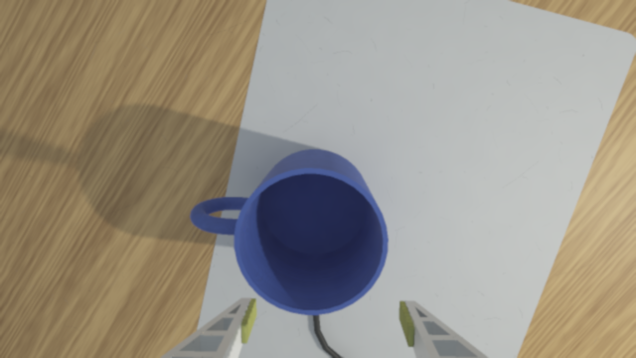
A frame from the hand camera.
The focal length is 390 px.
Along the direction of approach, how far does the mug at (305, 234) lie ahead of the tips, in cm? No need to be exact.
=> approximately 14 cm
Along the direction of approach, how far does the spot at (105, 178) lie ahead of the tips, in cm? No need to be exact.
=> approximately 15 cm
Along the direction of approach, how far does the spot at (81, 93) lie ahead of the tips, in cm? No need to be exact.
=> approximately 15 cm
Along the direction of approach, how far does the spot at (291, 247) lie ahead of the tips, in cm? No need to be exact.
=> approximately 14 cm
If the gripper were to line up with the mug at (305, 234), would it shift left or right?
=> left
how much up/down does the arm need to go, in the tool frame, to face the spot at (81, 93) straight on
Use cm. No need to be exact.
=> 9 cm up
